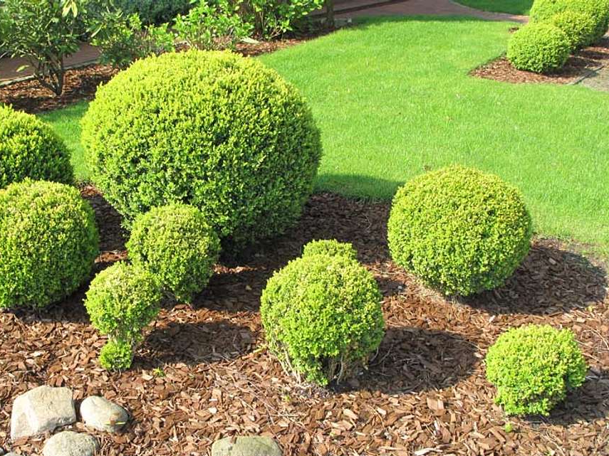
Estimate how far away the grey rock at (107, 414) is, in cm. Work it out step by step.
Edge pixels: (79, 413), (128, 414)
Actual size ≈ 31.7 cm
Size in pixels = √((128 − 79)² + (414 − 413)²) = 49 px
Focal length ≈ 670 px
Depth = focal length × actual size / size in pixels = 670 × 31.7 / 49 = 433.4 cm
